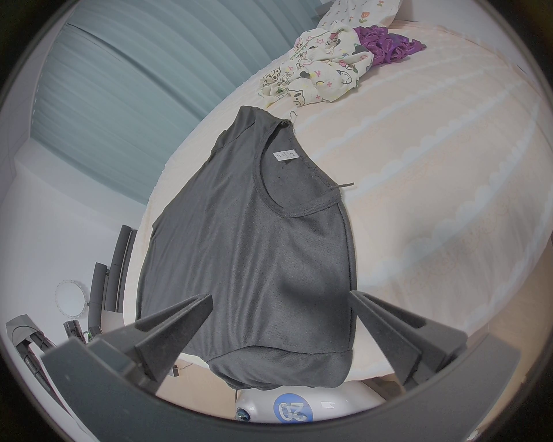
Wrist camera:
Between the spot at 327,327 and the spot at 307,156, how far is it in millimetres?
189 mm.
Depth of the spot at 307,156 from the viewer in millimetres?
185 mm.
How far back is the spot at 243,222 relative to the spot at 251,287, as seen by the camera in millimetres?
46 mm.
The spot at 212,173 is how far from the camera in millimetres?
327 mm.
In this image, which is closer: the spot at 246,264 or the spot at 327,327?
The spot at 327,327.
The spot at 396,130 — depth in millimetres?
127 mm.
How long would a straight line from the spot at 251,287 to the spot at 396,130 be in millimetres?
245 mm.
